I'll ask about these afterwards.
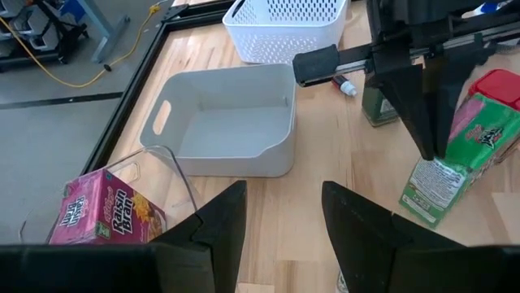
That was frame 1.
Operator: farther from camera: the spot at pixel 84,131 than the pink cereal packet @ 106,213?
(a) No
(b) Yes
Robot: b
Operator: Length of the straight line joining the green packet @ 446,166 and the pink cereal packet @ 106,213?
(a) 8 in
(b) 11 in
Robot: b
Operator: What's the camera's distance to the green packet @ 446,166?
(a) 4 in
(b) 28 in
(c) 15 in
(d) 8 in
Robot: d
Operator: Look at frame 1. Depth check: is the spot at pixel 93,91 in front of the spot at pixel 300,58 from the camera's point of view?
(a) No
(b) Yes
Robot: a
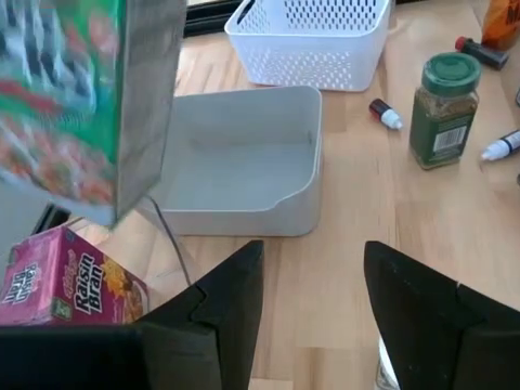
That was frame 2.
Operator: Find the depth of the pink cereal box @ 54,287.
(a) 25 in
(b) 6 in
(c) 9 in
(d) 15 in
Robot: c
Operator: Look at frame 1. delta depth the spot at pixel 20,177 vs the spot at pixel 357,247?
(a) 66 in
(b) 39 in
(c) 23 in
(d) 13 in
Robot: a
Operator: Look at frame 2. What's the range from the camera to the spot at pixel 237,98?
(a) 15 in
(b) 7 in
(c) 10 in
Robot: a
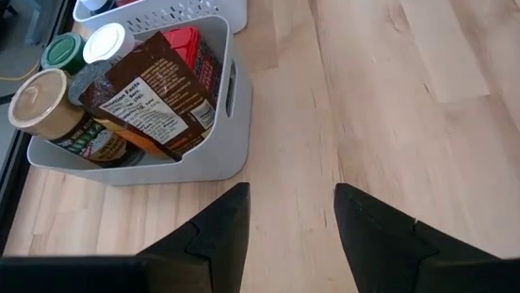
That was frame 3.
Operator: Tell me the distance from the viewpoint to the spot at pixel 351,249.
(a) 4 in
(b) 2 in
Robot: a
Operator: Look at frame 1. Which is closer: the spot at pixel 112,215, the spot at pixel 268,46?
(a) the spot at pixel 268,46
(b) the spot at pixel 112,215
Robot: b
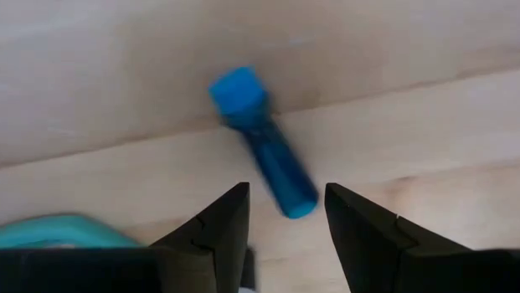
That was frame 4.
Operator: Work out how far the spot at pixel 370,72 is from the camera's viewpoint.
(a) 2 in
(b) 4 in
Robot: b
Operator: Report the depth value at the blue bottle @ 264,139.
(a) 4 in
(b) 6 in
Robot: a
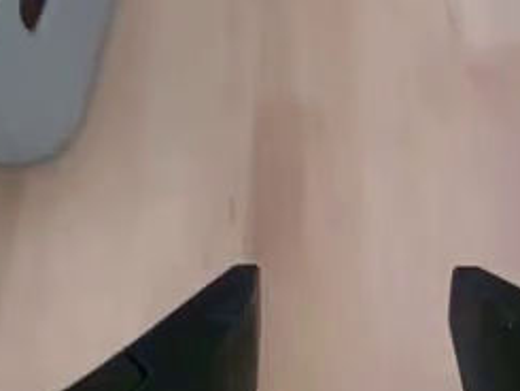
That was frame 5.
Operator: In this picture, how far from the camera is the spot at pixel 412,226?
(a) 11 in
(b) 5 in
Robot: a
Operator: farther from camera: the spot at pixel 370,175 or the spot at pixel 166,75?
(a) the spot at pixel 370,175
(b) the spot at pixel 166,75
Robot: b
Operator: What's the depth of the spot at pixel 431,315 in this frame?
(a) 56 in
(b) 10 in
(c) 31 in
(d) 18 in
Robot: b
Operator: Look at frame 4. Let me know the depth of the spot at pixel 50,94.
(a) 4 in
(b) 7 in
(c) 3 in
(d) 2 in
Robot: a
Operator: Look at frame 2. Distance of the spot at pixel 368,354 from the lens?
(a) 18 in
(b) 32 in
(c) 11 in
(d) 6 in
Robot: c
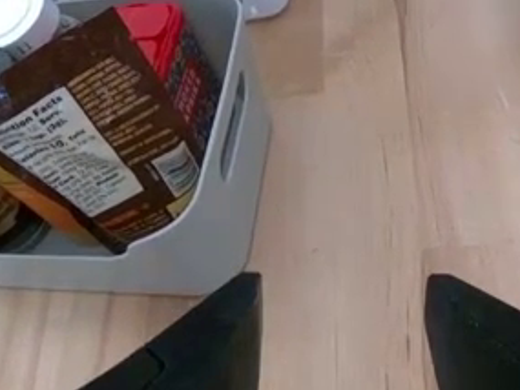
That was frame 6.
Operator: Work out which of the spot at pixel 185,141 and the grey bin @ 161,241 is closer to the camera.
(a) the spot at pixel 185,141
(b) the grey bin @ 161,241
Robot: b
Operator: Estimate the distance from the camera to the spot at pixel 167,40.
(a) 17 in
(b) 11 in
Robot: b
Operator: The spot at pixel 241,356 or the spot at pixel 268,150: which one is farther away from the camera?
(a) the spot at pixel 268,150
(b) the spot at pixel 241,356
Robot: a
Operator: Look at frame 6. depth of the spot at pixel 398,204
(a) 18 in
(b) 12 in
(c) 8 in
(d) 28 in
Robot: b
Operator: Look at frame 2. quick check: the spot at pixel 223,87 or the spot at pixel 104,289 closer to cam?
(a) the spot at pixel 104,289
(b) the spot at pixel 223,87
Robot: a
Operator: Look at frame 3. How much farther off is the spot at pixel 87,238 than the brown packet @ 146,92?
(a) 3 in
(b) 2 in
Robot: a
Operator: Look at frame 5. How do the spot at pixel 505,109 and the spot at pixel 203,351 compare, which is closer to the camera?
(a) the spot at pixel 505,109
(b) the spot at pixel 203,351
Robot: b
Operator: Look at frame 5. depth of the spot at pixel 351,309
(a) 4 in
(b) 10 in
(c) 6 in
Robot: b
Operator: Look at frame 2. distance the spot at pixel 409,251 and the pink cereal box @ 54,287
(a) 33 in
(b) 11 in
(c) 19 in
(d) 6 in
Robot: b
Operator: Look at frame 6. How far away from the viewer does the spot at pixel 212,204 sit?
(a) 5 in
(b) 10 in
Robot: b
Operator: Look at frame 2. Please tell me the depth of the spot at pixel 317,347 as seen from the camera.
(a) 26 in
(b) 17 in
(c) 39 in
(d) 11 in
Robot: d
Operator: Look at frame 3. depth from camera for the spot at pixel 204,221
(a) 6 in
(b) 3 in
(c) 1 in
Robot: b
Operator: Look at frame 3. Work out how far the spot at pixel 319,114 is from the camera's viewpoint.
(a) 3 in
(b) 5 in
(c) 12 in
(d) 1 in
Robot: c
